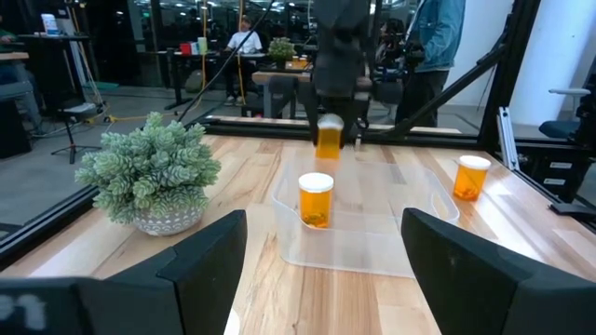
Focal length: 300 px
(1) depth from camera for the spot at (561, 54)
(in centimetres)
Solution: Estimated at 302.2 cm.
(2) what is distance of the spot at (455, 282) to the camera
(in centimetres)
Solution: Looks like 7.5 cm.
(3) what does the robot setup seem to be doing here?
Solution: It looks like it's moving pill bottles into or out of a clear bin.
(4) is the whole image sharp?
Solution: No, the tabletop is fairly clear but the dark arm behind the bin looks blurred.
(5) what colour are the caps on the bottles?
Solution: White
(6) How far is the spot at (312, 299) from me, looking through this camera, in centimetres?
Solution: I'd say 31.2 cm.
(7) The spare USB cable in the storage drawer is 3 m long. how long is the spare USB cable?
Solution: The spare USB cable is 3 m long.
(8) camera to the table at (372, 302) distance pls
(in centimetres)
Solution: That's 31.1 cm.
